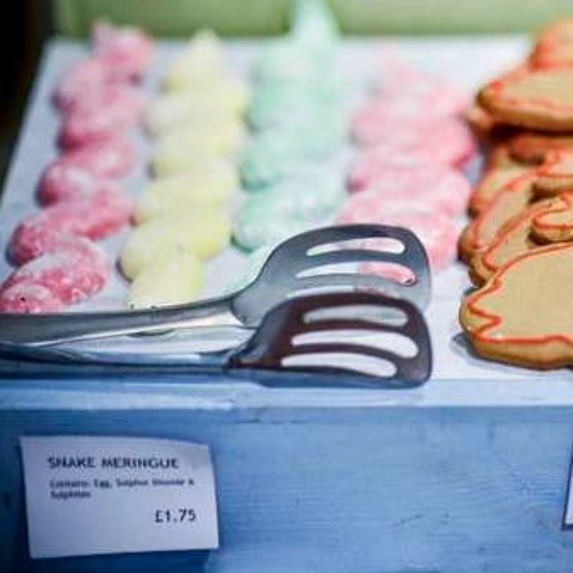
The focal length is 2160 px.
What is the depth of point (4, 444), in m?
0.98
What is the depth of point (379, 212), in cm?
109.7
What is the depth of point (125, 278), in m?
1.07
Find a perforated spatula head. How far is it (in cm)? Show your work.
Location: (341, 340)
Edge pixels: (229, 357), (430, 340)
Size in the image = √((430 - 229)² + (357 - 340)²) = 202 px
Actual size ≈ 9.1 cm
Depth = focal length × actual size / size in the image = 2160 × 9.1 / 202 = 97.3 cm
